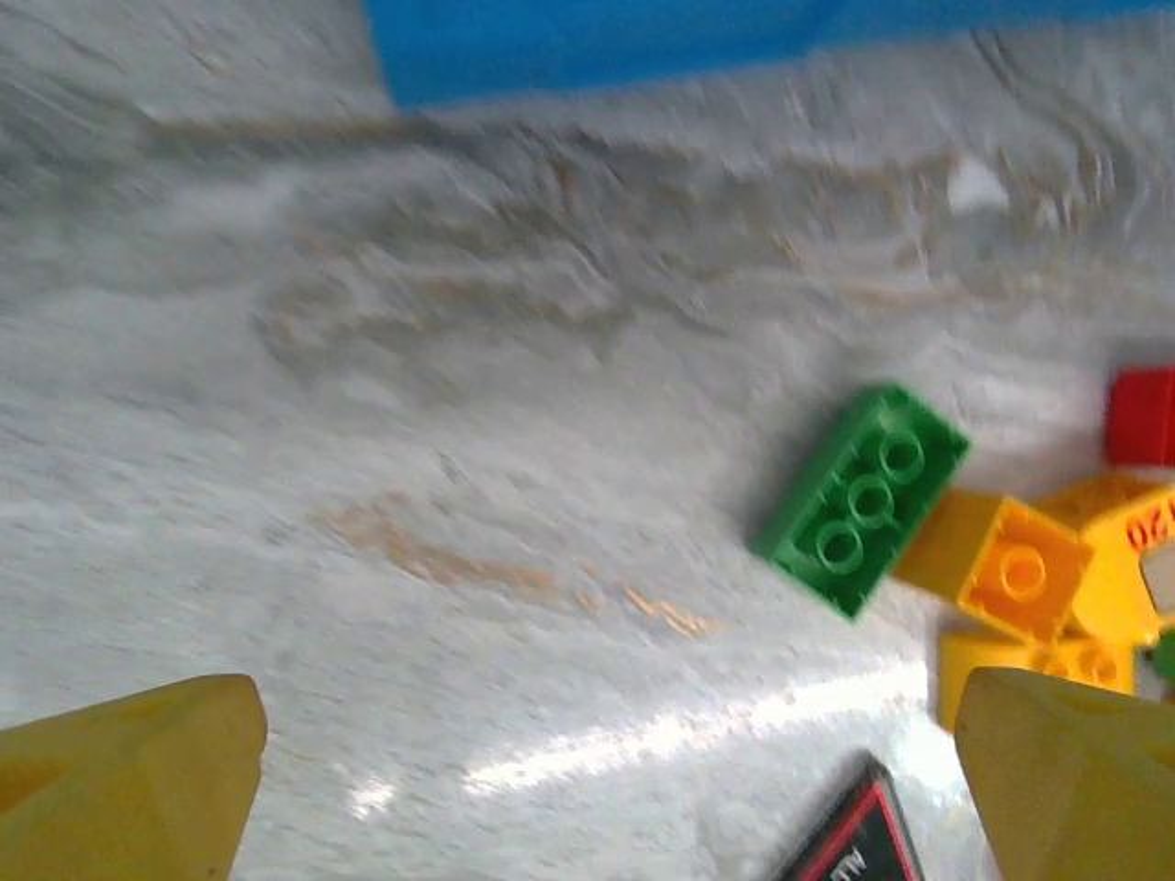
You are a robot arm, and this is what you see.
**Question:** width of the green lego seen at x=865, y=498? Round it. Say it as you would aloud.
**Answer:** Four centimetres

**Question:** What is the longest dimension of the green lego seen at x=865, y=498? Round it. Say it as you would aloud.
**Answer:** Six centimetres

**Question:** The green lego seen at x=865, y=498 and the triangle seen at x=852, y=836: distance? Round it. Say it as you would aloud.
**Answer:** Eleven centimetres

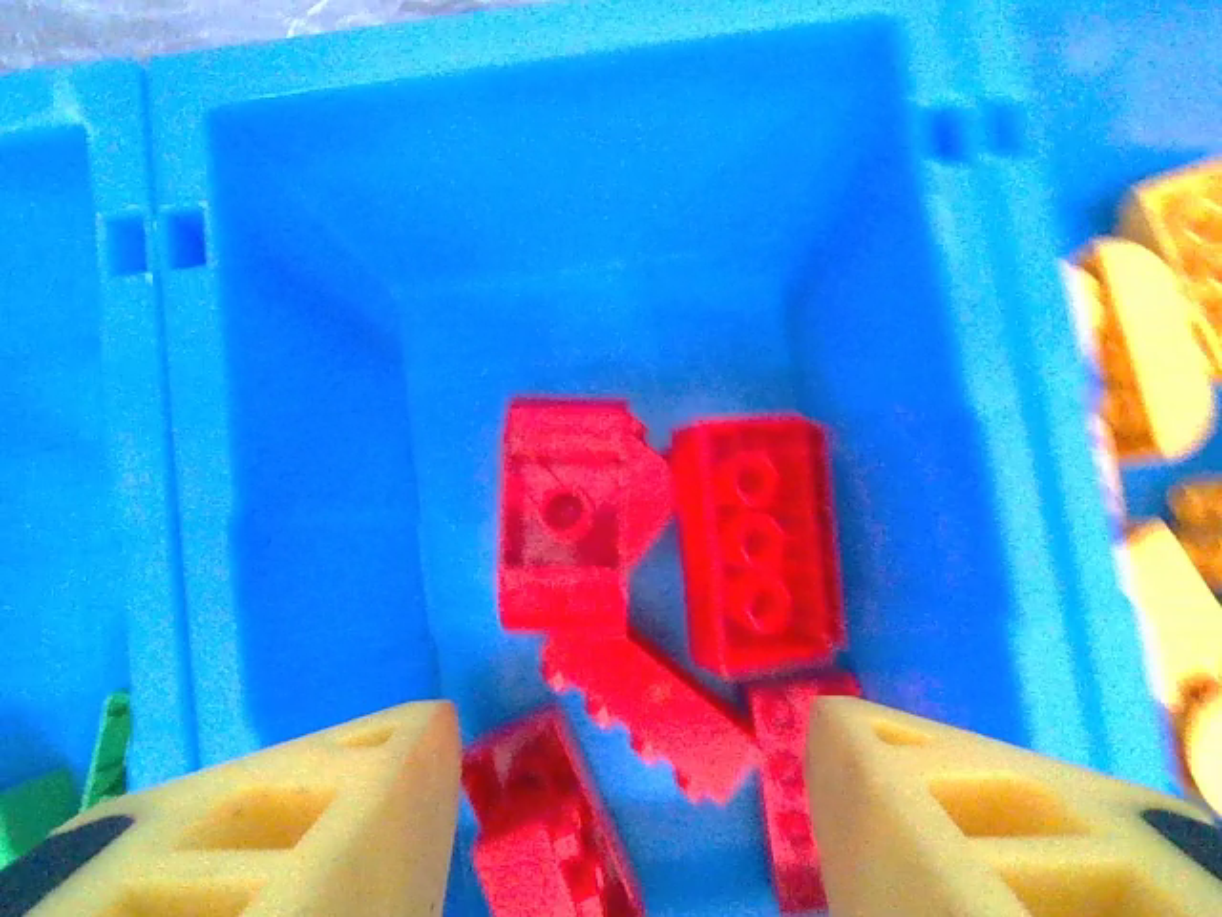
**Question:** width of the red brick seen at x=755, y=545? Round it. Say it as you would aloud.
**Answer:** Four centimetres

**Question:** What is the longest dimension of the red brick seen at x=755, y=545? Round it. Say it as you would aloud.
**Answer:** Seven centimetres

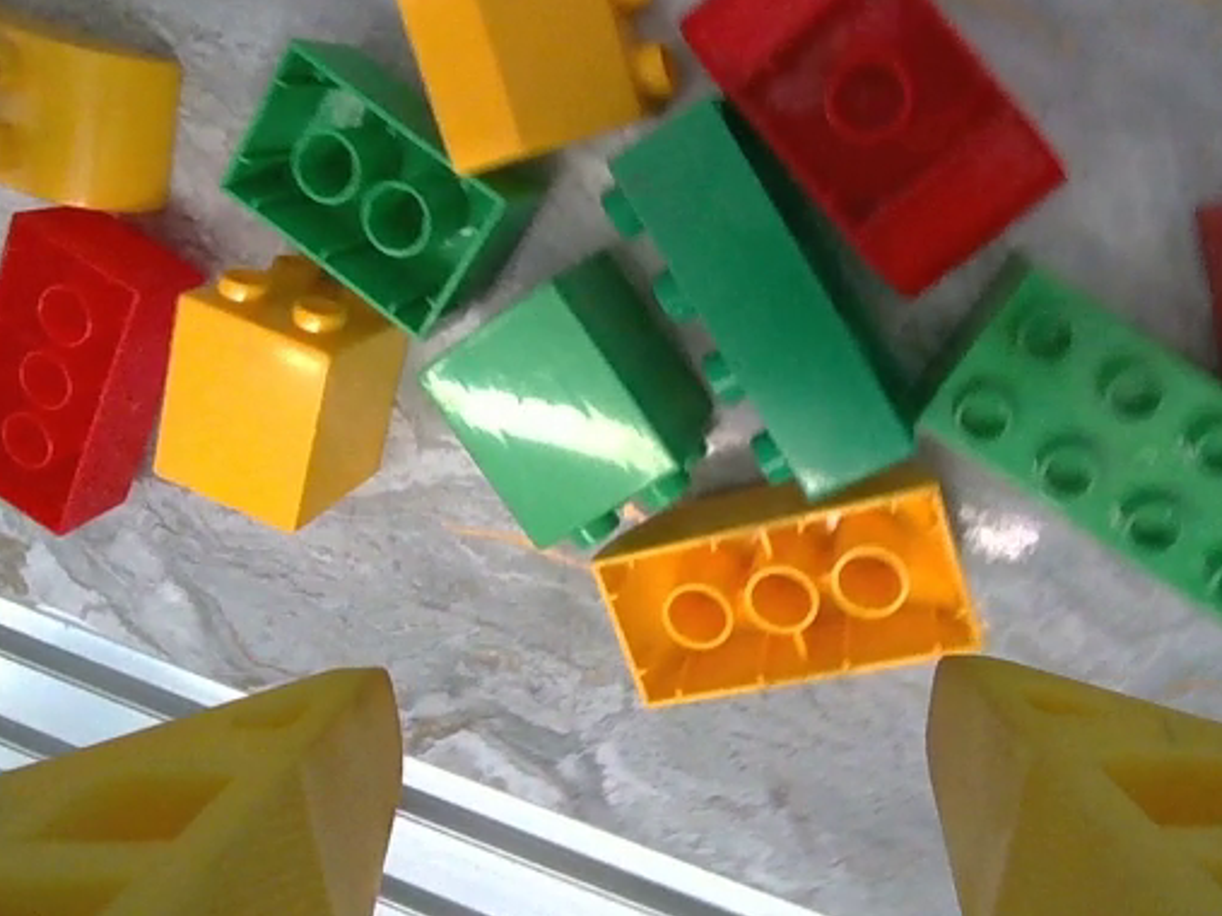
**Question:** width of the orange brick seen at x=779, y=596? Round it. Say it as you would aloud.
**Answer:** Three centimetres

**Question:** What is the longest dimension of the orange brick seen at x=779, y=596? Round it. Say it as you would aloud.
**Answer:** Six centimetres

